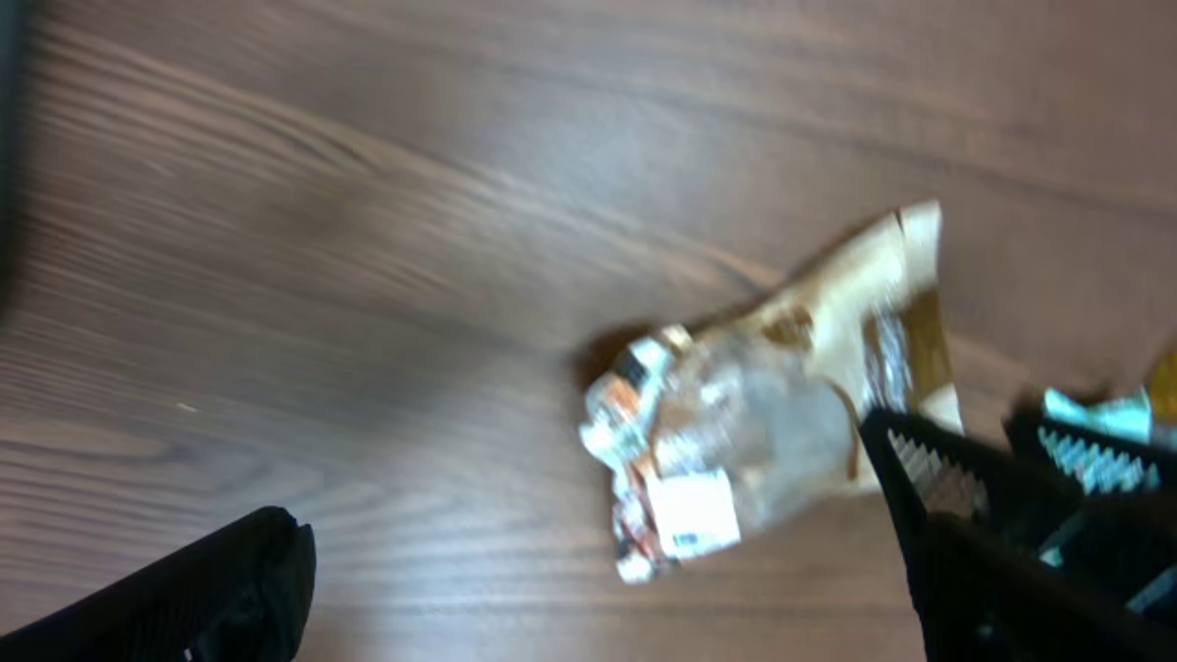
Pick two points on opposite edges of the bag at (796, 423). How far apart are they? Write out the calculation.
Real span ≈ 11.9 cm
Opposite edges: (739, 312), (833, 496)
Span in pixels = √((833 - 739)² + (496 - 312)²) = 207 px
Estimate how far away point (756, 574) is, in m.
0.360
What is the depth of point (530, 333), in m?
0.296
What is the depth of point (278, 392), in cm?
27.7
